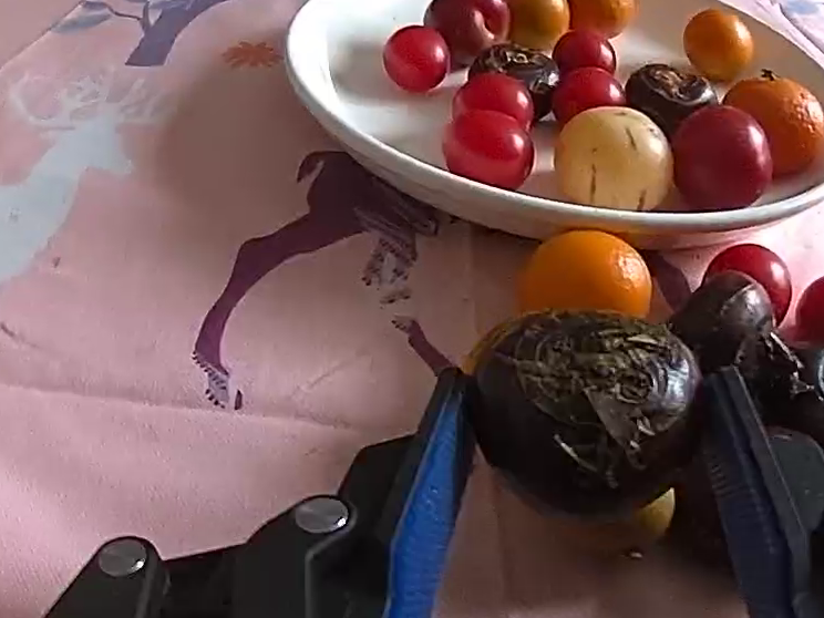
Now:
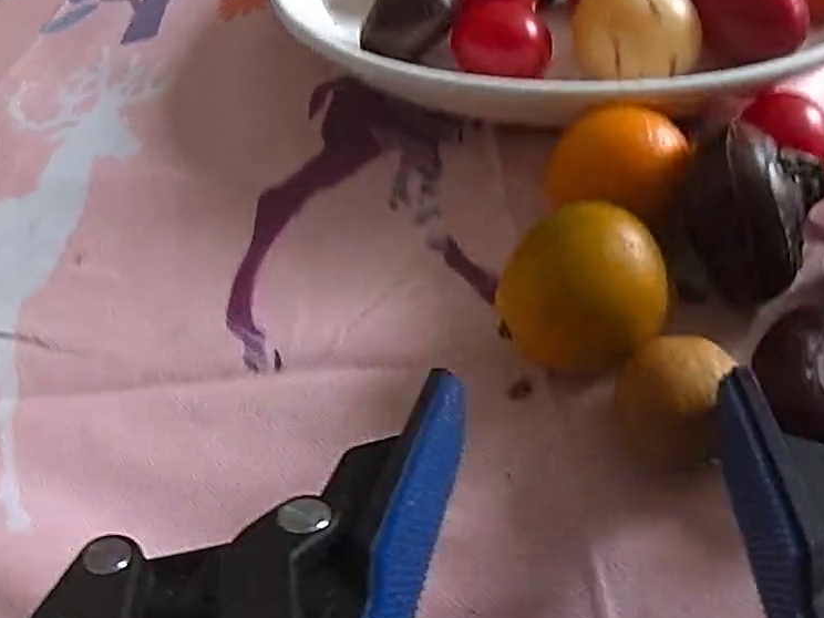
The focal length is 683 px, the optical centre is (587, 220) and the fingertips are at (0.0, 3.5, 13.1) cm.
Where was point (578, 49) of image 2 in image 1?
[559, 169]
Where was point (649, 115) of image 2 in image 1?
[617, 243]
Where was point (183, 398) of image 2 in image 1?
[140, 415]
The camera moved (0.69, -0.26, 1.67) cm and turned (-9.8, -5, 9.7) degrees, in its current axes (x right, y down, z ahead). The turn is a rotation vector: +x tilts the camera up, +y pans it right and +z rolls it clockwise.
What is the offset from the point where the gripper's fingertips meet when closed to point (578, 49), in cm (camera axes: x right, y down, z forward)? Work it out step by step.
Match in image 1: (559, 169)
Lens distortion: small
Corrected for the turn = (559, 169) rotated by (9.8, 5, -9.7) degrees = (600, 50)
Disparity in x = 600 - 578 = 22 px
Pixels from centre = 600 - 587 = 13 px
Depth = (focal length * move right - pixels from centre * move ahead) / disparity = (683 * 0.69 - 13 * 1.67) / 22 = (471.27 - 21.71) / 22 = 449.56 / 22 = 20.4 cm
Right of the camera = (x - centre x) * depth / focal length = (578 - 587) * 20.4 / 683 = -0.3 cm
Down from the camera = (y - centre y) * depth / focal length = (49 - 220) * 20.4 / 683 = -5.1 cm
Offset = (right, down, depth) - fingertips = (-0.3, -5.1, 20.4) - (0.0, 3.5, 13.1) = (-0.3, -8.6, 7.3) cm
Between the fingers? no
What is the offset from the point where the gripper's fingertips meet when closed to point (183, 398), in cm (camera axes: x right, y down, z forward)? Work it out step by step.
Match in image 1: (140, 415)
Lens distortion: too large to triangulate
Estimated depth ≈ 14.9 cm
Right of the camera ≈ -10.4 cm
Down from the camera ≈ 4.6 cm
Offset = (right, down, depth) - fingertips = (-10.4, 4.6, 14.9) - (0.0, 3.5, 13.1) = (-10.4, 1.1, 1.8) cm
Between the fingers? no
